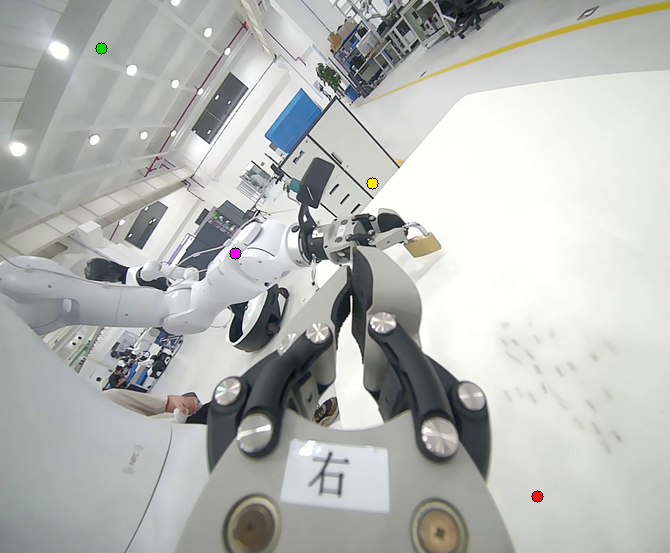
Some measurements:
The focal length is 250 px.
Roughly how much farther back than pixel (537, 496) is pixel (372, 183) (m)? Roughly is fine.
2.2 m
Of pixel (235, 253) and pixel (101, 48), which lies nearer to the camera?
Pixel (235, 253)
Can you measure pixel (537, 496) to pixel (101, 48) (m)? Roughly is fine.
4.9 m
